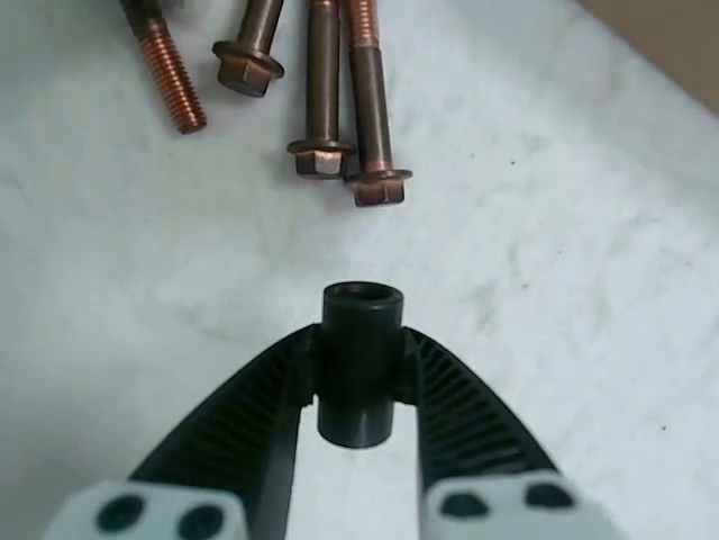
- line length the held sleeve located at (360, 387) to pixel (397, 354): 12 mm
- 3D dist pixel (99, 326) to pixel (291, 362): 85 mm
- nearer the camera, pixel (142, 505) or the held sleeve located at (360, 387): pixel (142, 505)
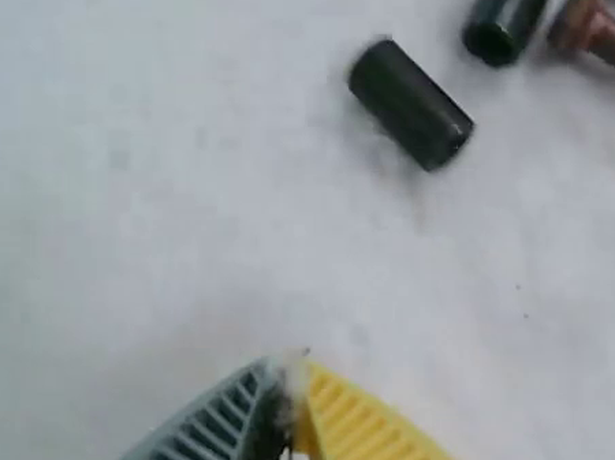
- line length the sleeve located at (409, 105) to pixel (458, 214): 32 mm
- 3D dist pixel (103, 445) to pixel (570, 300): 128 mm
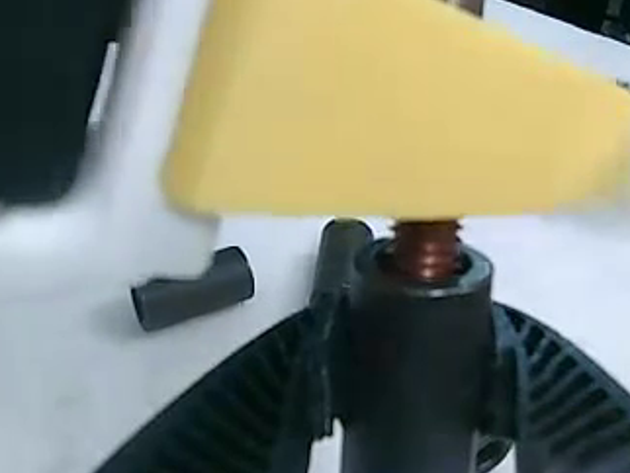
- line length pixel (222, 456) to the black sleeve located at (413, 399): 27 mm
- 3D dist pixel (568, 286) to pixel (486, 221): 43 mm
